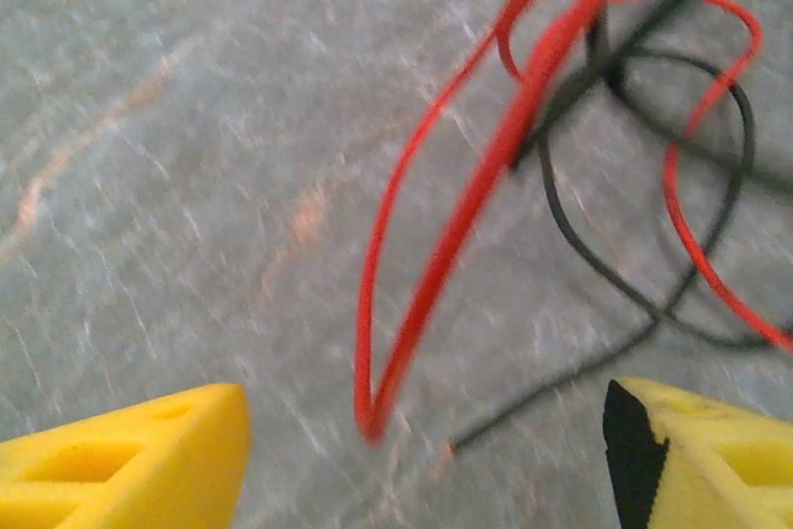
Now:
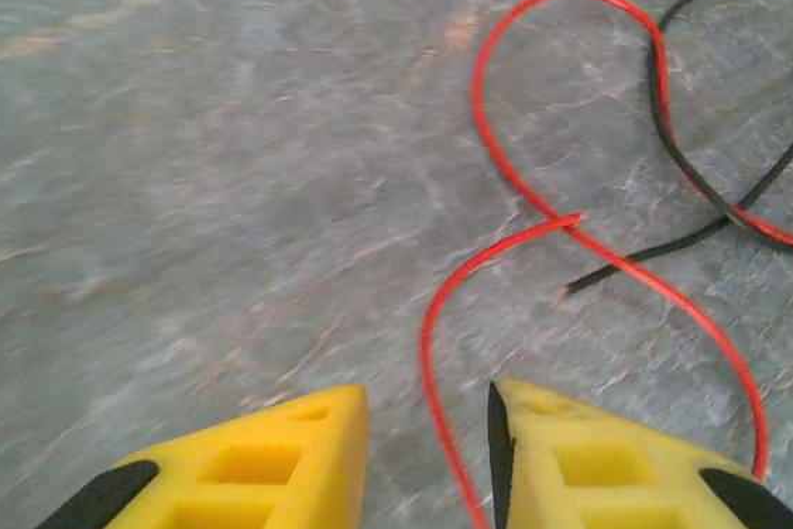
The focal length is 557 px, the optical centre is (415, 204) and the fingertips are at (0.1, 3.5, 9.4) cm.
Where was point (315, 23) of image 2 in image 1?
[154, 254]
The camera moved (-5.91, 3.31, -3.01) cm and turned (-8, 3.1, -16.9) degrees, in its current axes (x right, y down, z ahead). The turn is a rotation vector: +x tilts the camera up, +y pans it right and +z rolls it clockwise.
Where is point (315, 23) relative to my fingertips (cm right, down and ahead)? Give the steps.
In image 1: (154, 254)
Lens distortion: small
With the camera's turn undone = (154, 254) rotated by (8, -3.1, 16.9) degrees = (123, 92)
Parallax in x = 123 - 315 = -192 px
Pixels from centre = 123 - 415 = -292 px
Depth = (focal length * move right - pixels from centre * move ahead) / parallax = (557 * (-5.91) - (-292) * (-3.01)) / (-192) = (-3291.87 - 878.92) / (-192) = -4170.79 / (-192) = 21.7 cm
Right of the camera = (x - centre x) * depth / focal length = (315 - 415) * 21.7 / 557 = -3.9 cm
Down from the camera = (y - centre y) * depth / focal length = (23 - 204) * 21.7 / 557 = -7.1 cm
Offset = (right, down, depth) - fingertips = (-3.9, -7.1, 21.7) - (0.1, 3.5, 9.4) = (-4.0, -10.6, 12.3) cm
If I closed now, would that point be between the fingertips? no
